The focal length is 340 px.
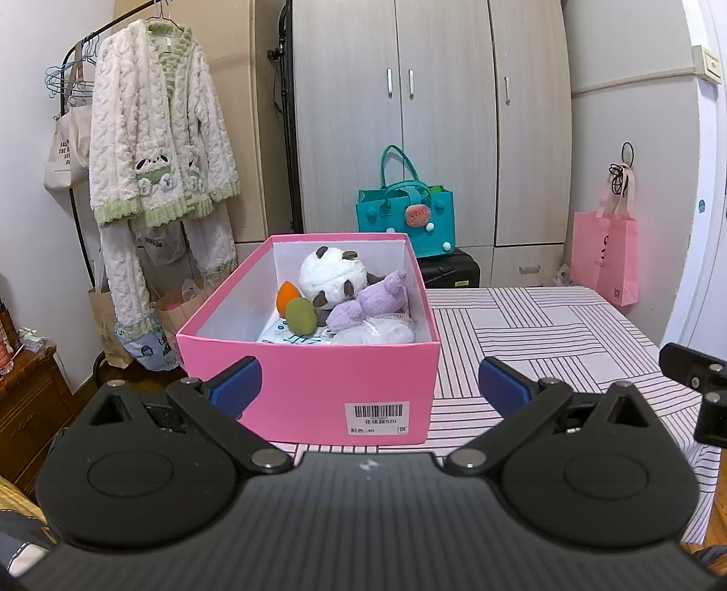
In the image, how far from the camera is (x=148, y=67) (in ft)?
2.16

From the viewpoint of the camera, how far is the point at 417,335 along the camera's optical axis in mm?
348

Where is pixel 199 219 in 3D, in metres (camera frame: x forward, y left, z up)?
(1.102, 0.597, 0.219)

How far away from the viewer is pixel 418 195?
0.98 meters

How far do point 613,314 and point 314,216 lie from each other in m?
0.95

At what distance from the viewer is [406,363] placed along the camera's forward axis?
0.761ft

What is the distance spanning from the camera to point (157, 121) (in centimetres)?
74.1

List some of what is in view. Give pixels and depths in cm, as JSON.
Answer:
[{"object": "pink box", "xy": [314, 387], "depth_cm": 24.2}]

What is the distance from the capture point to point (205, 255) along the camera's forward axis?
1167 millimetres

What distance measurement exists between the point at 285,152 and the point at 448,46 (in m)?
0.78

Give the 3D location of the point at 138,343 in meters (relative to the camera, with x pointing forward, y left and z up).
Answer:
(1.030, 0.838, -0.231)

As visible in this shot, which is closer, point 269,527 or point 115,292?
point 269,527

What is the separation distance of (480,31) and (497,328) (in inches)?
42.70

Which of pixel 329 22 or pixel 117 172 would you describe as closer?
pixel 117 172

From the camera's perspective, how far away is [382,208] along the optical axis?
3.174ft

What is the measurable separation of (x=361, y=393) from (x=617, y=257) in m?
0.97

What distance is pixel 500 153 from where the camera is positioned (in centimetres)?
110.0

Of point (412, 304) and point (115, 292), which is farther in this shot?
point (115, 292)
